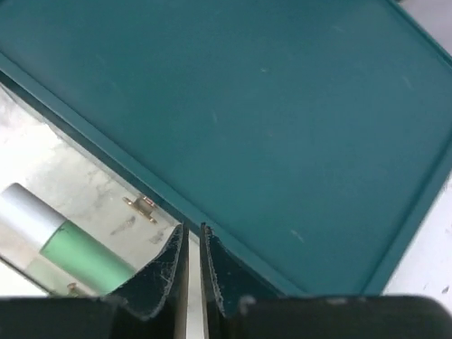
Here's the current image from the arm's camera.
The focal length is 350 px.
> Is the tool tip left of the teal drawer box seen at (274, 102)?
Yes.
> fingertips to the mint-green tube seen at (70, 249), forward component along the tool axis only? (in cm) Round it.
The mint-green tube seen at (70, 249) is 4 cm ahead.
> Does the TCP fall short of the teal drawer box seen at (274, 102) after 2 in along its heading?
Yes.
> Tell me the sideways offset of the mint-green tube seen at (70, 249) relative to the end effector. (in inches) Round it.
Something like 3 in to the left.
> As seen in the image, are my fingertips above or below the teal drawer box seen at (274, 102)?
The fingertips appear below the teal drawer box seen at (274, 102) in the image.
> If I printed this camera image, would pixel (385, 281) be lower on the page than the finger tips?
Yes.
